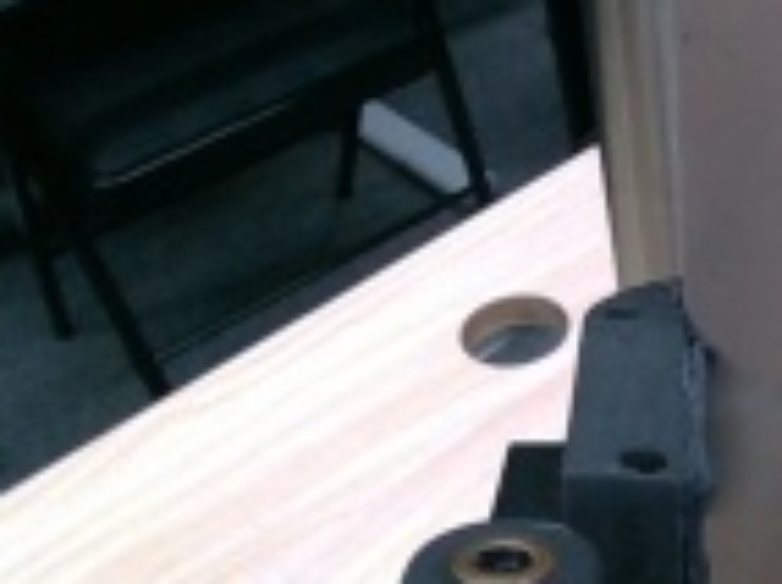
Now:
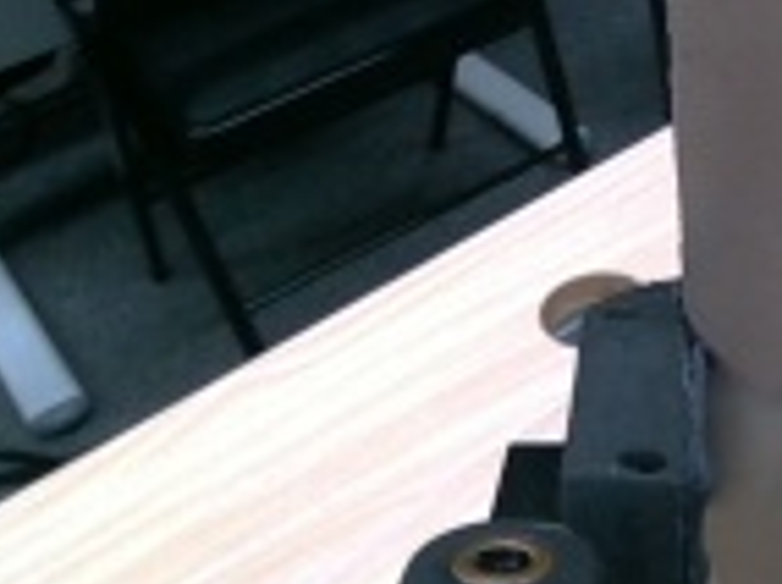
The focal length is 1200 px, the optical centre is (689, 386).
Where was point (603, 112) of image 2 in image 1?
[508, 156]
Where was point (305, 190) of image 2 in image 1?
[211, 241]
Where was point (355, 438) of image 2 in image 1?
[283, 460]
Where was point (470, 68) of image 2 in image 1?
[375, 117]
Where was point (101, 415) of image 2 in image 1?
[4, 476]
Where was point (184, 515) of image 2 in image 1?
[114, 542]
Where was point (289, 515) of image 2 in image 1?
[220, 537]
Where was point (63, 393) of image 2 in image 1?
out of view
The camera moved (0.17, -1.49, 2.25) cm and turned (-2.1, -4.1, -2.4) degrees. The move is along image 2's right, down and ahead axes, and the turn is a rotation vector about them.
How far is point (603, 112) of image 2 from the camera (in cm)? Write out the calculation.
Match in image 1: (508, 156)
Lens distortion: small
Corrected for the turn = (508, 156) rotated by (2.1, 4.1, 2.4) degrees = (605, 106)
Shift in y = 106 - 112 = -6 px, too small to triangulate
Depth ≈ 175.5 cm
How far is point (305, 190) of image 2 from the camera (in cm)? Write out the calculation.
Match in image 1: (211, 241)
Lens distortion: small
Corrected for the turn = (211, 241) rotated by (2.1, 4.1, 2.4) degrees = (313, 183)
Shift in x = 313 - 305 = 8 px, too small to triangulate
Depth ≈ 168.8 cm
